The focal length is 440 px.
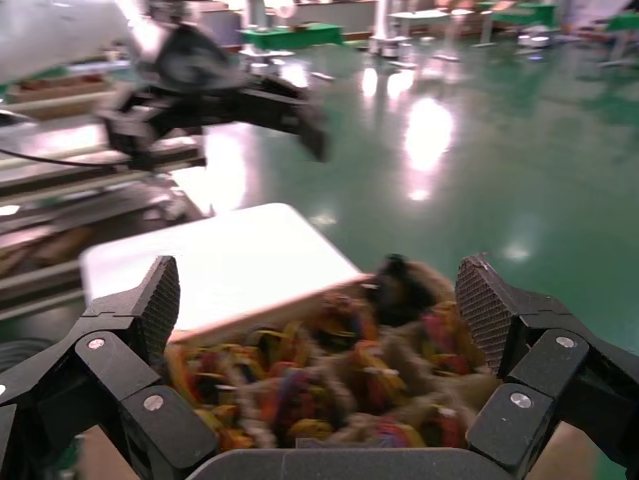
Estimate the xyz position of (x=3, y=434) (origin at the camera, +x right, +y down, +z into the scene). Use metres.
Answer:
(-0.054, 0.033, 0.070)

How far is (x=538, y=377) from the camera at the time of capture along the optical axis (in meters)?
0.089

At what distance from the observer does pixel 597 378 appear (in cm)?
10.0

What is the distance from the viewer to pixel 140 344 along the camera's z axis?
0.110m

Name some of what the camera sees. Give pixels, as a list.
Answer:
- cardboard crate (335, 388)

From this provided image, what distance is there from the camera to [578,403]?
0.329ft

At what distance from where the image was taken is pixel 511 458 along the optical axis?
0.070 m

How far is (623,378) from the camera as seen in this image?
0.095m

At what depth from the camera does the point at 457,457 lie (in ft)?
0.223

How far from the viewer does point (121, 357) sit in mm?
91
